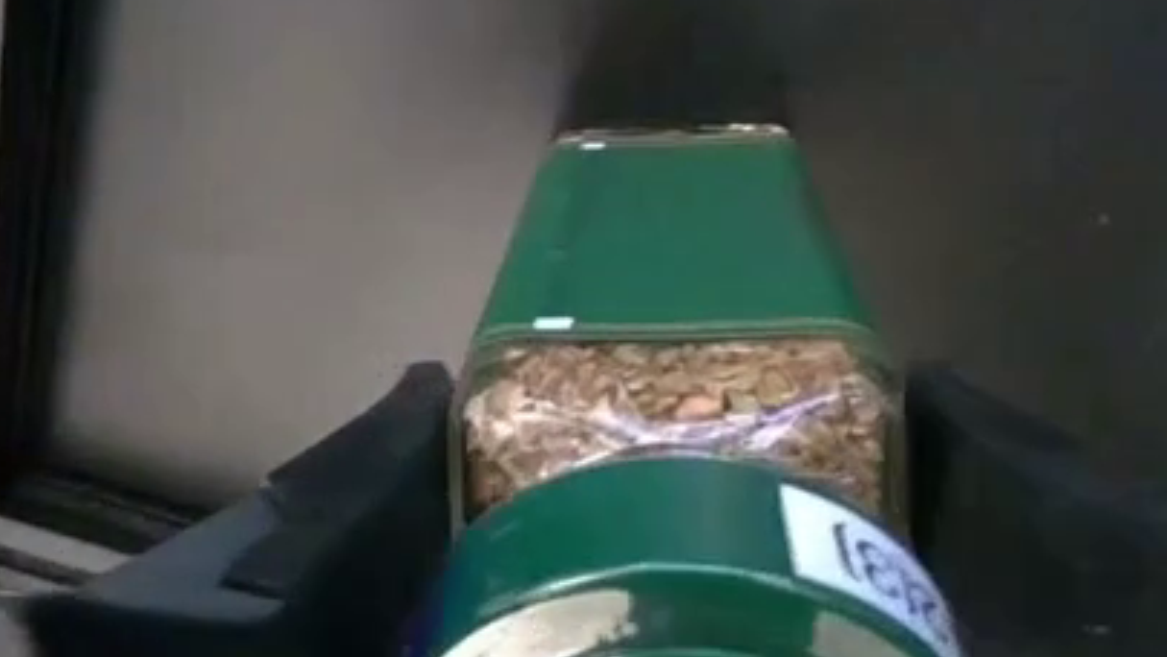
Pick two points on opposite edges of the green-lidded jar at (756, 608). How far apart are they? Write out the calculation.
Physical span ≈ 4.0 cm
Endpoints: (433, 608), (943, 608)
Apparent span = 943 − 433 = 510 px
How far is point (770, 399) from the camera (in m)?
0.090
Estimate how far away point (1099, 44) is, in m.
0.145
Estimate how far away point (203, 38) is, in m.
0.153
